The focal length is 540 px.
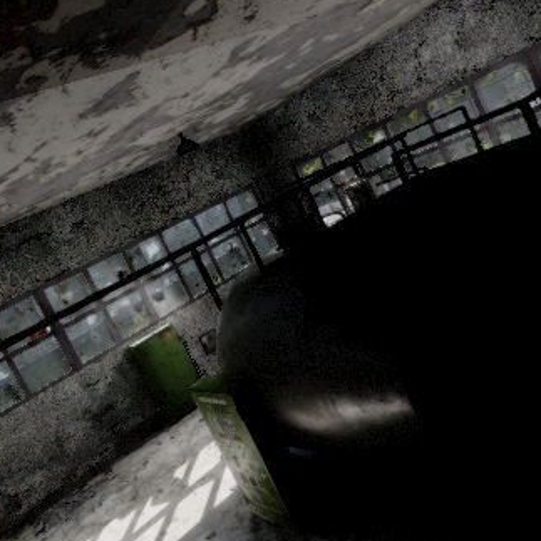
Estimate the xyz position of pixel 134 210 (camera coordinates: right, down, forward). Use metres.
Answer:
(-4.08, -1.82, 15.57)

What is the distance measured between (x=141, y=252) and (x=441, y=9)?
31909 mm

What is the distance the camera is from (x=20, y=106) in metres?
5.64

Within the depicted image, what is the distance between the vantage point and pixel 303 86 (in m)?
15.2

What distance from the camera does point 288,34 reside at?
27.7 ft

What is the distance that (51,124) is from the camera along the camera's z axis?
270 inches

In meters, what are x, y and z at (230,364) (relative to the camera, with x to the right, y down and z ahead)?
(-0.71, 1.54, 8.92)

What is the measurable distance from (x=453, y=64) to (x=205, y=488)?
10.9 m

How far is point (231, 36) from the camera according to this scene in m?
7.01

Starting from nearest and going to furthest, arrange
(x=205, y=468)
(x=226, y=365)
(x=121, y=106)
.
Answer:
(x=121, y=106) < (x=226, y=365) < (x=205, y=468)

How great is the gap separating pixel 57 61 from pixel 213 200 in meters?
12.3

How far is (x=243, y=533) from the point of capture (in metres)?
8.85

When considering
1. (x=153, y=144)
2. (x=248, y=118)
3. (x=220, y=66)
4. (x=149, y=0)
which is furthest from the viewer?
(x=248, y=118)

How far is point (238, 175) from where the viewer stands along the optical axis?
1797 cm

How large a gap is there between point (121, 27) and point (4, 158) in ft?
11.2

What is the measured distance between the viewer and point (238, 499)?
9.86 meters

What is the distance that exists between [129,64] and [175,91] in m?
2.36

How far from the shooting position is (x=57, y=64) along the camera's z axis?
16.5ft

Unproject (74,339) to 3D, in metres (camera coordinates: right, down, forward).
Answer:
(-12.75, 4.38, 33.64)

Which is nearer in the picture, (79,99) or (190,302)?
(79,99)

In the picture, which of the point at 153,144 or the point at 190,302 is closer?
the point at 153,144

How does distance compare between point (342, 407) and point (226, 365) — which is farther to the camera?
point (226, 365)

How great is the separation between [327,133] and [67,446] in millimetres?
11489
